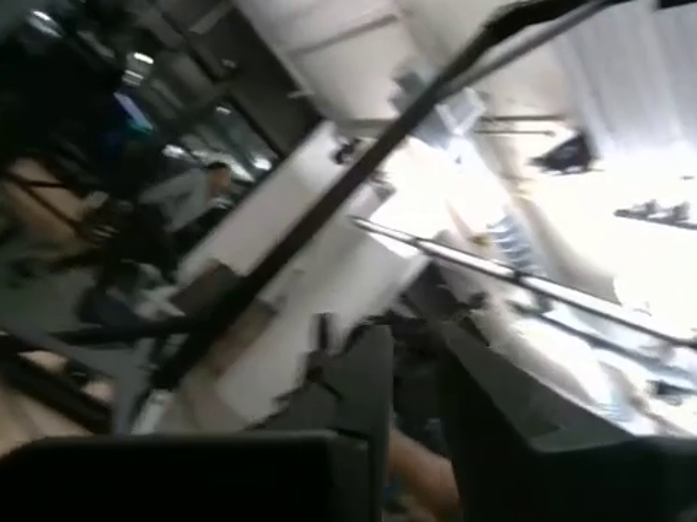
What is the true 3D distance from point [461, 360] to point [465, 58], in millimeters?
902 mm
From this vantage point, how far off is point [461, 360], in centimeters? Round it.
8 cm
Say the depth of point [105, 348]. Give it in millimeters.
724 mm
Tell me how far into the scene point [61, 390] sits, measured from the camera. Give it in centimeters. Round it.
74 cm
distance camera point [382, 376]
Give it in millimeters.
77 mm
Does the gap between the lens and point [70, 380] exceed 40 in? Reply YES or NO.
NO
